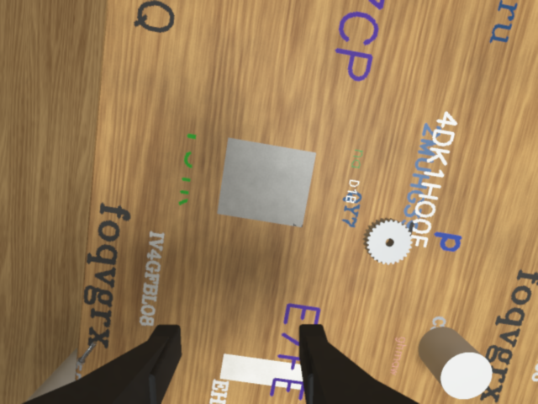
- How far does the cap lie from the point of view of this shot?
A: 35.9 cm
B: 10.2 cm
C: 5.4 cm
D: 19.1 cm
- D
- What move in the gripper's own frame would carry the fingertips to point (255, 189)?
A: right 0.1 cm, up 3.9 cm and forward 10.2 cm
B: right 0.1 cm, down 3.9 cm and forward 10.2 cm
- A
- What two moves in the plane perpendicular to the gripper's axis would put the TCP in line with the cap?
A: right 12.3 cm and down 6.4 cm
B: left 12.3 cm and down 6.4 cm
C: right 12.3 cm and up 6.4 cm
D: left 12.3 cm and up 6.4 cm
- A
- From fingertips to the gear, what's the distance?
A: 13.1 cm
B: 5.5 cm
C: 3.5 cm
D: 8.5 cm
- A
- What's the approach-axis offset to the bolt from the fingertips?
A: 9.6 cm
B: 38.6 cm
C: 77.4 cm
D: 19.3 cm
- A
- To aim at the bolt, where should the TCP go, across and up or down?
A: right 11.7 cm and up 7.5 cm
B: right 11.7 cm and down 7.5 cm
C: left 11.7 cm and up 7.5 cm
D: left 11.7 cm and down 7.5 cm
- D
